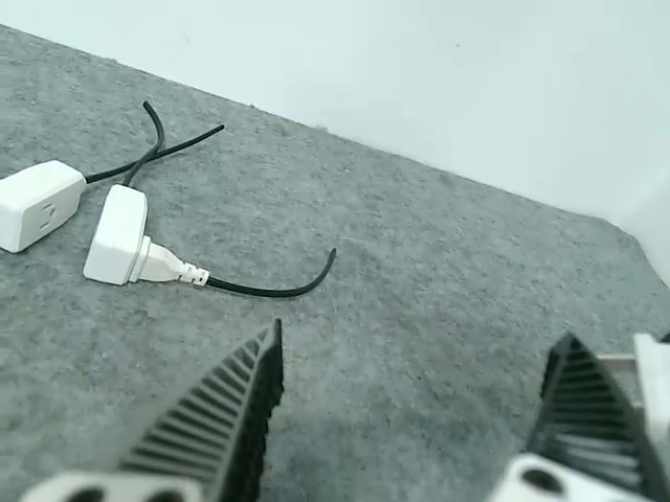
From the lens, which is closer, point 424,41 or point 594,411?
point 594,411

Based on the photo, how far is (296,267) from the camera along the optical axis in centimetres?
27.8

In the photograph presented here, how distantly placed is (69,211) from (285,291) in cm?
11.4

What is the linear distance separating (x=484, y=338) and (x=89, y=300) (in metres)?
0.229

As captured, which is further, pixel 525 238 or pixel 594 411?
pixel 525 238

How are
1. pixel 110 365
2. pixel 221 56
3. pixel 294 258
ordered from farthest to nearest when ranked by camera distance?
pixel 221 56
pixel 294 258
pixel 110 365

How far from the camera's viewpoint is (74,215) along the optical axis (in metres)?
0.236

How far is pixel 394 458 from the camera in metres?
0.224

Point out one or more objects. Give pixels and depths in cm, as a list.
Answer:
- pale wall (419, 74): 42.8 cm
- white plug (118, 235): 21.4 cm
- white socket (37, 204): 21.0 cm

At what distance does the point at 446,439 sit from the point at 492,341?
86 mm

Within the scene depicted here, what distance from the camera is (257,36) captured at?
390mm

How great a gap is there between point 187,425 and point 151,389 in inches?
4.65

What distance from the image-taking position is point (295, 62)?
1.330 ft

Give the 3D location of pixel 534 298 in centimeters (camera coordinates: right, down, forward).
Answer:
(15.8, 3.5, 35.8)

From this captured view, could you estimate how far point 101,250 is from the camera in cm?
21.1

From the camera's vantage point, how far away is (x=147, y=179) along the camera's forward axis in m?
0.286

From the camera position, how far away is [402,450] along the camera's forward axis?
228mm

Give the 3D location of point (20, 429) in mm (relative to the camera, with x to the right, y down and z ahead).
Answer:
(-107, 63, 167)
